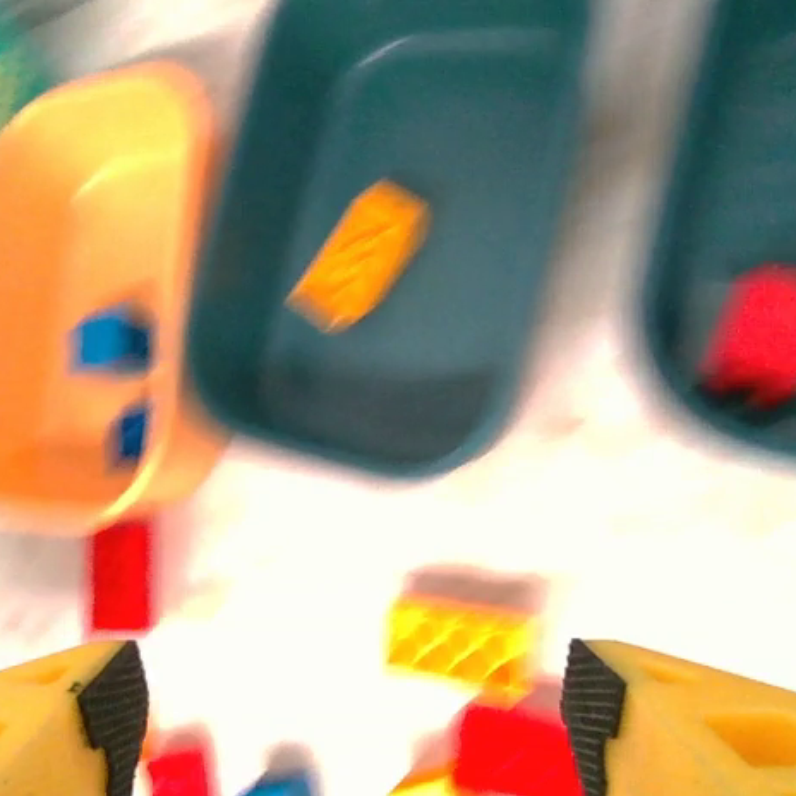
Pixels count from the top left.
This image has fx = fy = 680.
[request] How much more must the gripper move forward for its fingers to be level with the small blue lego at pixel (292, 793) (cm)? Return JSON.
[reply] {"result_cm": 13.6}
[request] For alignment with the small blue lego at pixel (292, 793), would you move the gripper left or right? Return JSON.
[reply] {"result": "left"}
